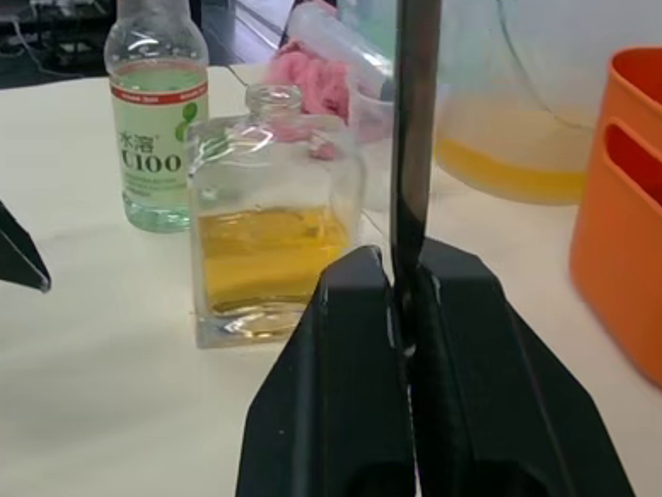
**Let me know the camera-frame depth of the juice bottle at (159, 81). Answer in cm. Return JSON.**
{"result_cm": 40.7}

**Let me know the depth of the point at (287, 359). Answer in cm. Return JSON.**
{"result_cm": 7.3}

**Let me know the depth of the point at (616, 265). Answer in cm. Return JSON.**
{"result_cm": 38.8}

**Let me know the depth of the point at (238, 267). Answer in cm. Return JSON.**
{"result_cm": 36.1}

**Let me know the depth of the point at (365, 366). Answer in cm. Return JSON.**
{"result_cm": 6.7}

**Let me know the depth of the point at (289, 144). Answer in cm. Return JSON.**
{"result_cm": 34.5}

